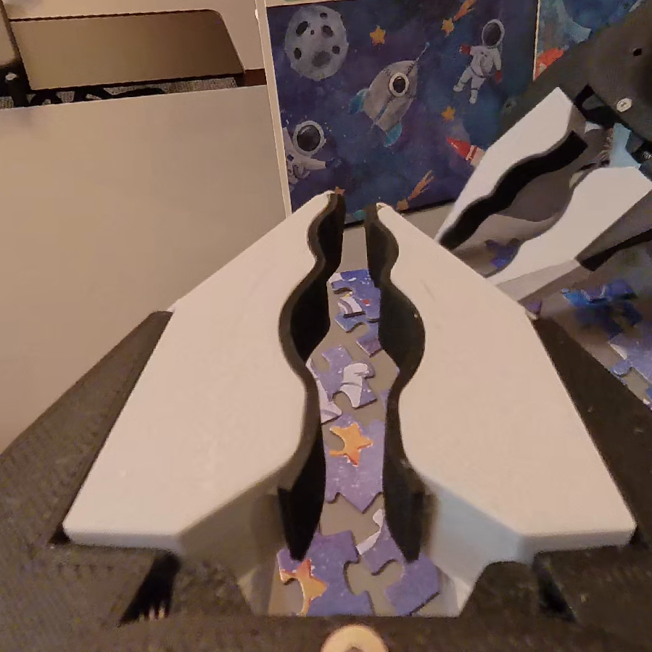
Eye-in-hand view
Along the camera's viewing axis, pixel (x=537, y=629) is 5.4 cm out.
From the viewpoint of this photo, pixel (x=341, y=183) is 29.4 cm away.
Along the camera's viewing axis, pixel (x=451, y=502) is 7.0 cm out.
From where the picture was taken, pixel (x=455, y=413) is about 8.0 cm away.
